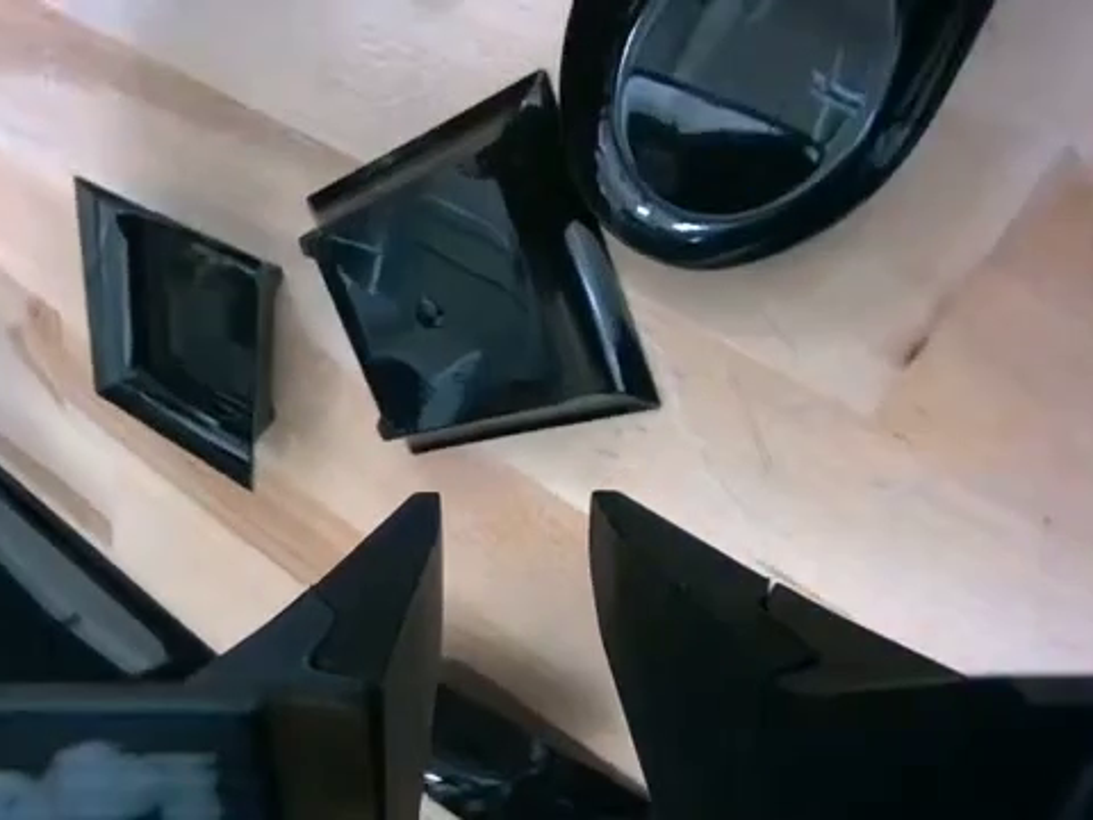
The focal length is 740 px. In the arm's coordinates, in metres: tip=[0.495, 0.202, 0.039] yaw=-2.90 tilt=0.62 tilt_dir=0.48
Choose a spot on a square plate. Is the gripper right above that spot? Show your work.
Square plate: pixel (477, 283)
Going straight down, the gripper lands at: (639, 421)
Offset right in the picture ≈ -0.033 m
Offset up in the picture ≈ 0.022 m
Picture right, in the arm's axes = (cos(yaw), sin(yaw)) = (cos(-2.90), sin(-2.90)) = (-0.971, -0.239)
Picture up, in the arm's axes = (-sin(yaw), cos(yaw)) = (0.239, -0.971)
Move = offset right × picture right + offset up × picture up = -0.033 × (-0.971, -0.239) + 0.022 × (0.239, -0.971) = (0.037, -0.013) m
Goal = tip + move = (0.495, 0.202) + (0.037, -0.013) = (0.532, 0.189) m
Distance to move = √(0.037² + (-0.013)²) = 0.039 m
Lined up (within 0.02 m)? 0.039 ≥ 0.02, so no
